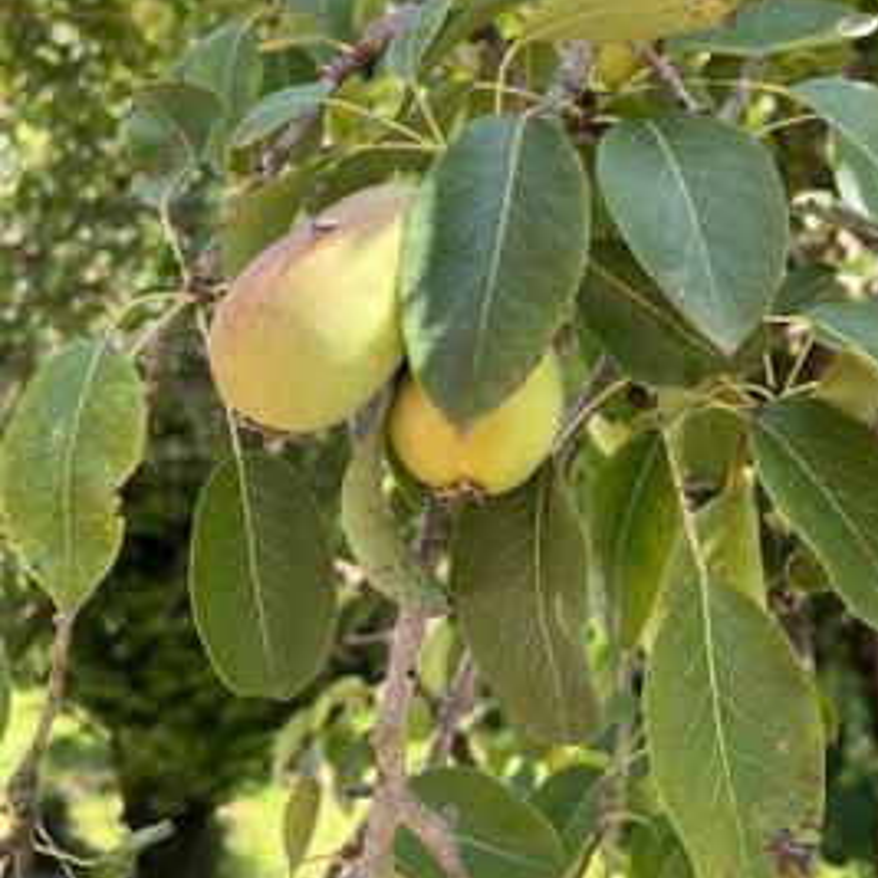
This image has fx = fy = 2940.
direct distance the yellow pear at (314,317)–the point at (491,271) (cm) = 4.5
the yellow pear at (314,317) camera depth (cm) = 69.4
the point at (468,218) to the green leaf at (734,748) straight line (cm) = 15.0
sensor-to-green leaf at (734,748) distance (cm) = 72.6
the point at (804,471) ↔ the point at (850,149) distance (cm) = 8.3
the point at (850,149) z-depth (cm) = 74.4
